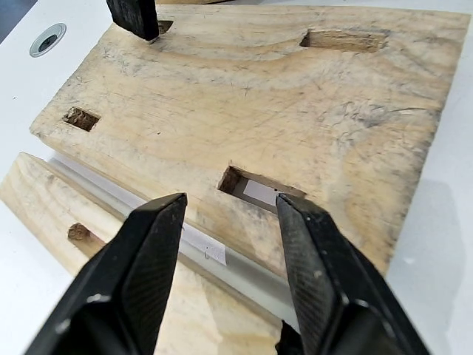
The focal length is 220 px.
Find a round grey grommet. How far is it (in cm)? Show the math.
Pixel: (52, 36)
Edges: (31, 56), (64, 23)
Size in pixels = sqrt((64 - 31)**2 + (56 - 23)**2) = 47 px
Real size ~ 6.3 cm
Distance = focal length * real size / size in pixels = 220 * 6.3 / 47 = 29.5 cm
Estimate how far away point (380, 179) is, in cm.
9.5
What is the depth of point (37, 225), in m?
0.157
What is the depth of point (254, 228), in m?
0.102
